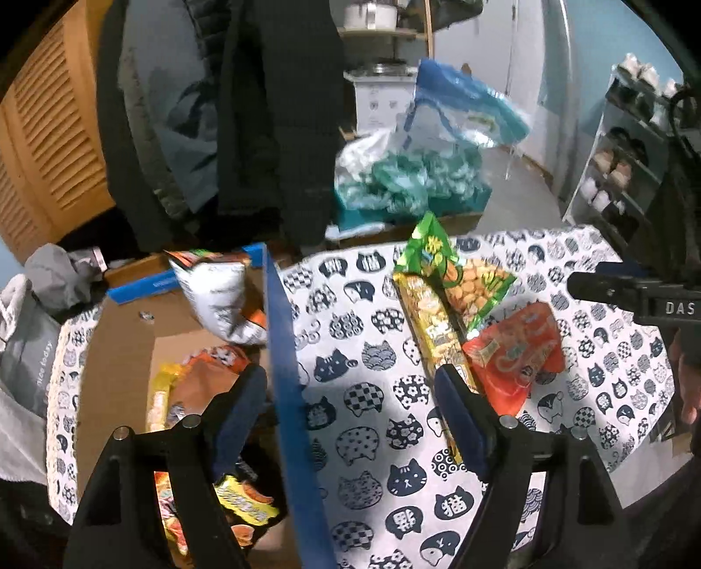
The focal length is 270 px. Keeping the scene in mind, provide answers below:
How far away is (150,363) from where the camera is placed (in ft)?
0.966

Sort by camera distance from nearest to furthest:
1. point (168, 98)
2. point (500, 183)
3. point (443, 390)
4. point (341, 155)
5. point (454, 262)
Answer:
point (443, 390) < point (454, 262) < point (168, 98) < point (341, 155) < point (500, 183)

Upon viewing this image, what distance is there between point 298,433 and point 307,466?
3.2 cm

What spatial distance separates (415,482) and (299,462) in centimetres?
12.1

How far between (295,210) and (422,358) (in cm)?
30.0

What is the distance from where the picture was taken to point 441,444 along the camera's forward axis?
0.231m

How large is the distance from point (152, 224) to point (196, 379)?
48.4 cm

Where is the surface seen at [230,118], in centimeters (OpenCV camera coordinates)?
(-22.5, -33.7, 39.2)

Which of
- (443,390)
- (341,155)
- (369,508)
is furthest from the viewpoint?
(341,155)

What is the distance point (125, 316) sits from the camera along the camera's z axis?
25.7 centimetres

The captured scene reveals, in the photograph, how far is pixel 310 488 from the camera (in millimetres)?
171

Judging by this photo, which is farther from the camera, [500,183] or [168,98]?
[500,183]

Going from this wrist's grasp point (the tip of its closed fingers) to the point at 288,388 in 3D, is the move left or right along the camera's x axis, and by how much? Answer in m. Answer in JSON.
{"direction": "left", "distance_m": 0.048}

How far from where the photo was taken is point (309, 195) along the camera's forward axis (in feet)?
1.324

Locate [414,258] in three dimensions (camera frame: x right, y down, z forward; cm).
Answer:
(7.8, -4.4, 30.8)

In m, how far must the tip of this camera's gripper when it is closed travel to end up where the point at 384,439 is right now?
0.146

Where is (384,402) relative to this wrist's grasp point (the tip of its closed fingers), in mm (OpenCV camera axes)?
(37, 73, 122)

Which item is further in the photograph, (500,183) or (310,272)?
(500,183)

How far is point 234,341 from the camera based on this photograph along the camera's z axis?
0.787 feet

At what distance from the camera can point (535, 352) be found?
0.806ft

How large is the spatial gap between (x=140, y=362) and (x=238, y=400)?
310mm

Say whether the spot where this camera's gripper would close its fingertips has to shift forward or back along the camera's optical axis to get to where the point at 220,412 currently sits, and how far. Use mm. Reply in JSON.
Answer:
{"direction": "back", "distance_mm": 55}

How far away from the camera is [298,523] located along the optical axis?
11.2 centimetres

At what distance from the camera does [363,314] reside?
315 millimetres

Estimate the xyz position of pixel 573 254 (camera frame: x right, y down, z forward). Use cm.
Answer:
(40.8, -7.4, 35.7)

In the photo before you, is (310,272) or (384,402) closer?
(384,402)

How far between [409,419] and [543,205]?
55.02 inches
